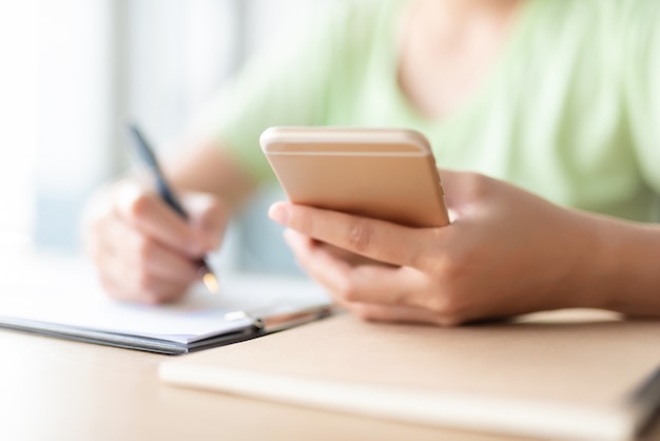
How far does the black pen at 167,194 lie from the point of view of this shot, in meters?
About 0.606 meters.

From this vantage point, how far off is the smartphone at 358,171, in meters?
I'd estimate 0.441 meters.

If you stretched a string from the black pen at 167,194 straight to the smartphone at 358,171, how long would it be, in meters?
About 0.192 meters, straight-line.

